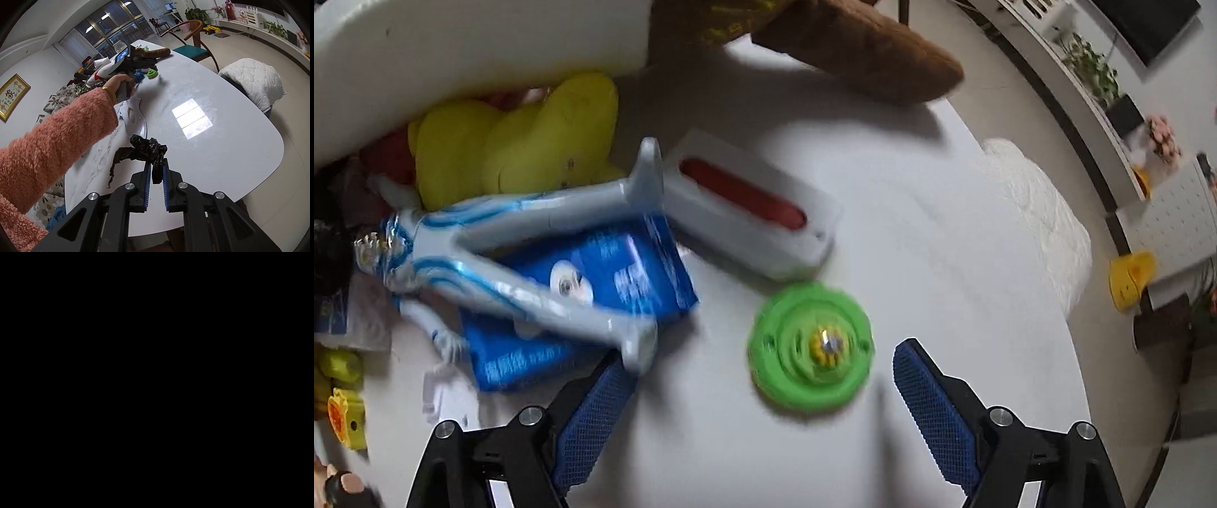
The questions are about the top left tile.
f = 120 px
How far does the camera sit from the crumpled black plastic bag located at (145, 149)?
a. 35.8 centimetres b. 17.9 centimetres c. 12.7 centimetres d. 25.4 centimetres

c

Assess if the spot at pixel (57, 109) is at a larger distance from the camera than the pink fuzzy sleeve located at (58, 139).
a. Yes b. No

a

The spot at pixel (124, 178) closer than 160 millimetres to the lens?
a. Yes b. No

b

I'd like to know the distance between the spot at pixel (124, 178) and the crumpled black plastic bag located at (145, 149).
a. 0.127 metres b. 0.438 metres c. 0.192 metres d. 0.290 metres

c

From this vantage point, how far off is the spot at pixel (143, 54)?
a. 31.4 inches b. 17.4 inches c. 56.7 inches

b

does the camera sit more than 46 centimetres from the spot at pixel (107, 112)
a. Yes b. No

b

